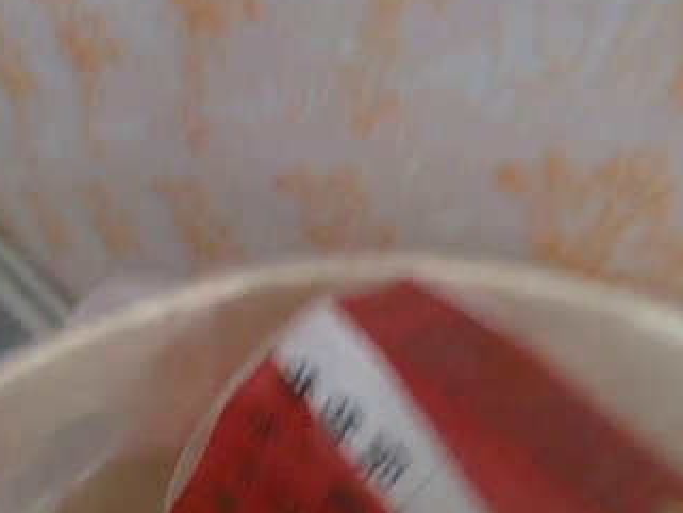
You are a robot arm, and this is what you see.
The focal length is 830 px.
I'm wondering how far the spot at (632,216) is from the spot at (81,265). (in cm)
About 37.3 centimeters, straight-line.

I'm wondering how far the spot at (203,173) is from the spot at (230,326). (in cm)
About 16.4 centimeters, straight-line.

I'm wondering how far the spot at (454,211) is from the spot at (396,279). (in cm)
About 7.8 centimeters, straight-line.

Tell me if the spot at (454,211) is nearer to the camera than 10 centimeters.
No.

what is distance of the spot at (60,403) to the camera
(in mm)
It's roughly 156 millimeters from the lens.

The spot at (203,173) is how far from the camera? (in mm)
322 millimeters, roughly.

